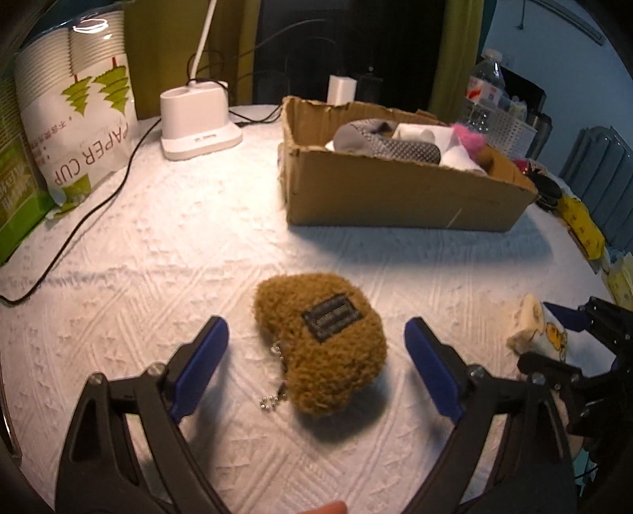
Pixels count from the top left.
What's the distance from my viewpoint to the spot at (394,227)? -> 7.7 inches
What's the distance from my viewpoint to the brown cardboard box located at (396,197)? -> 6.4 inches
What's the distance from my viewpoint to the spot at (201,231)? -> 6.6 inches
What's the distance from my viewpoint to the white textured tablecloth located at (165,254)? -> 5.9 inches
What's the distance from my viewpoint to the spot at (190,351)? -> 3.2 inches
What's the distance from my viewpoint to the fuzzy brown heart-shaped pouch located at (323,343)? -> 3.8 inches
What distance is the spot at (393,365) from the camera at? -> 4.8 inches
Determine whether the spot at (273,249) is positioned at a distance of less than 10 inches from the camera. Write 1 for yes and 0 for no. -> 1
